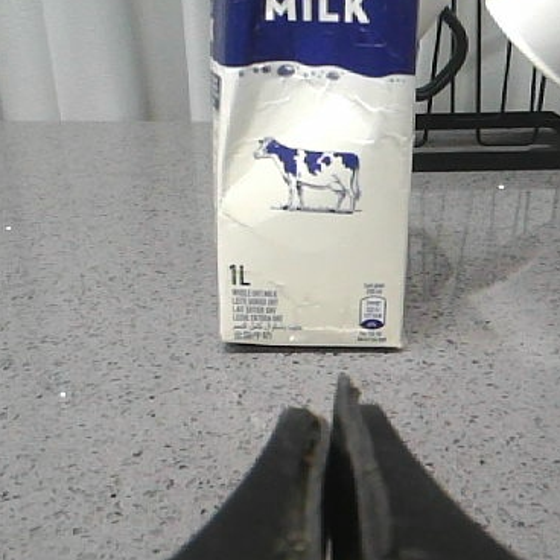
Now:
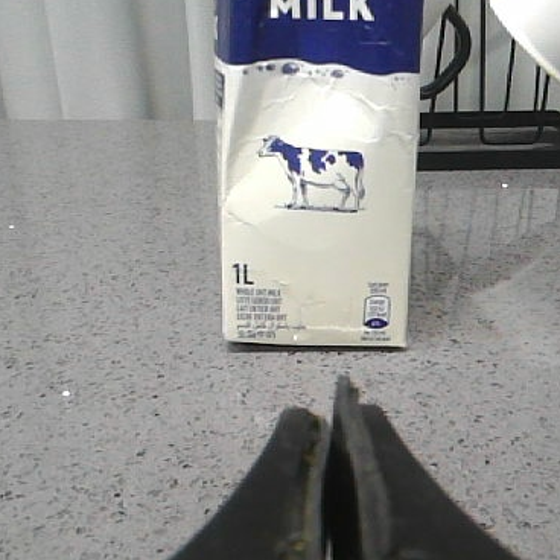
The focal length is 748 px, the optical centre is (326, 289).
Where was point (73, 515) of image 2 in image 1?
[70, 515]
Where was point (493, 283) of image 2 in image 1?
[489, 284]
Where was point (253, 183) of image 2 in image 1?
[249, 184]
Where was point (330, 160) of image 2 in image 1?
[326, 162]
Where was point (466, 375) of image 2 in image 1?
[462, 375]
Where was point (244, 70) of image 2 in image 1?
[240, 72]
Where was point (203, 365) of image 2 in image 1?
[199, 366]
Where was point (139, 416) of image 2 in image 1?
[135, 417]
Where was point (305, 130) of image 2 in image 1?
[300, 131]
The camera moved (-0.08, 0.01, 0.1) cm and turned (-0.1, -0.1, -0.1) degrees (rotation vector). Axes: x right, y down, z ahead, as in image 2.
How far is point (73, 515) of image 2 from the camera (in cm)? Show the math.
Same point in image 1: (70, 515)
Lens distortion: small
Without the rotation = (70, 515) rotated by (0.1, 0.1, 0.1) degrees = (71, 513)
Parallax in x = 71 - 73 = -2 px, too small to triangulate
Depth ~ 21.9 cm
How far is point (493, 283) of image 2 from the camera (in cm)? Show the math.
Same point in image 1: (489, 284)
Lens distortion: small
Without the rotation = (489, 284) rotated by (0.1, 0.1, 0.1) degrees = (490, 283)
Parallax in x = 490 - 493 = -3 px, too small to triangulate
Depth ~ 36.2 cm
